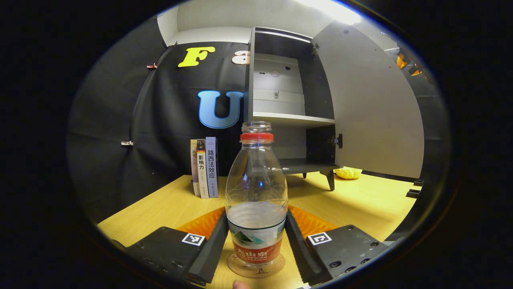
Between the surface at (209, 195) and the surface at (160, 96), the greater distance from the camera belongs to the surface at (160, 96).
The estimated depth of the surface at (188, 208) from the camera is 32.7 cm.
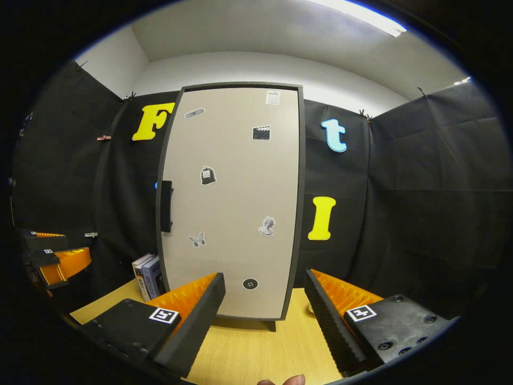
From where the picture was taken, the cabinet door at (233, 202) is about 38.0 cm away.
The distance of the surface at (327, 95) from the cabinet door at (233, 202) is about 120.9 cm.
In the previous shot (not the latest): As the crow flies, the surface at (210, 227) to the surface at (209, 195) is 40.8 cm.
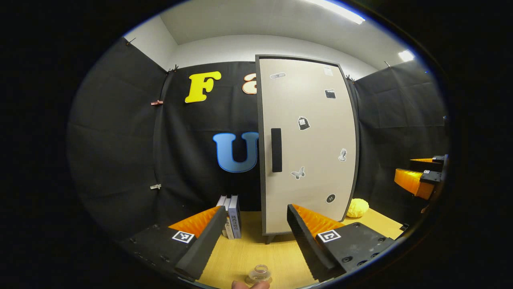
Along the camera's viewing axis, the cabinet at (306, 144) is 40.7 cm out.
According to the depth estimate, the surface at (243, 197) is 86.8 cm from the camera.
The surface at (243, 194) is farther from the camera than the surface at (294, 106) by 46.3 cm.
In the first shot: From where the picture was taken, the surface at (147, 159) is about 65.3 cm away.
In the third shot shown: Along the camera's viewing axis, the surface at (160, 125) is 77.1 cm out.
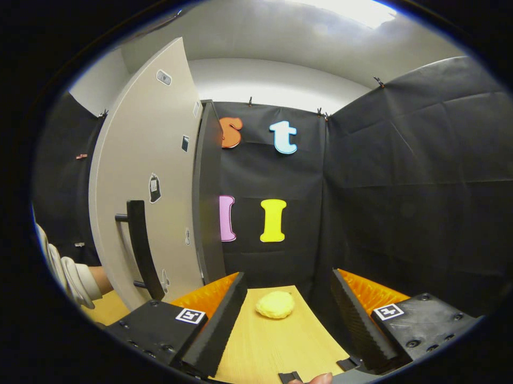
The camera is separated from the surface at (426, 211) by 34.4 cm.
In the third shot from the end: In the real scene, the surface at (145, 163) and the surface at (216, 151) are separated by 69.0 cm, point to point.
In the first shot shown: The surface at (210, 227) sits 8.6 cm from the camera.
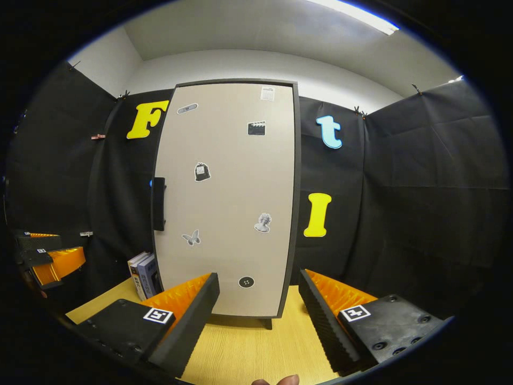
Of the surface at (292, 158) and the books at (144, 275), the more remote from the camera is the books at (144, 275).
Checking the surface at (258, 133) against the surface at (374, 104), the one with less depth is the surface at (258, 133).
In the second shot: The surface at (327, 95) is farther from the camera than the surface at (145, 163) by 19.9 cm.
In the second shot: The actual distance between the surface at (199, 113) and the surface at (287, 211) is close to 36.3 cm.
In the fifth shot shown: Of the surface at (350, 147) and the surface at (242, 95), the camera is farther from the surface at (350, 147).
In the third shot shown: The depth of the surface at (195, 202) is 84.3 cm.
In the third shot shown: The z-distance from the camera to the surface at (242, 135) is 86.7 cm.
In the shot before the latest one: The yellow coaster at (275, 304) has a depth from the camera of 52.2 cm.
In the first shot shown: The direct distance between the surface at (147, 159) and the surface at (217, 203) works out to 67.7 cm.
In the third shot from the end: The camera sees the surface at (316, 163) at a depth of 40.8 cm.
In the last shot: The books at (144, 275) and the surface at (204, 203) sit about 42.5 cm from each other.
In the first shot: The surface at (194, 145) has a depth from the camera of 42.5 cm.
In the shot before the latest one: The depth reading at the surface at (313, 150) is 104.9 cm.
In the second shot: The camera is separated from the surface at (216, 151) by 38.7 cm.
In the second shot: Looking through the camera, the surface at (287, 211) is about 37.4 cm away.
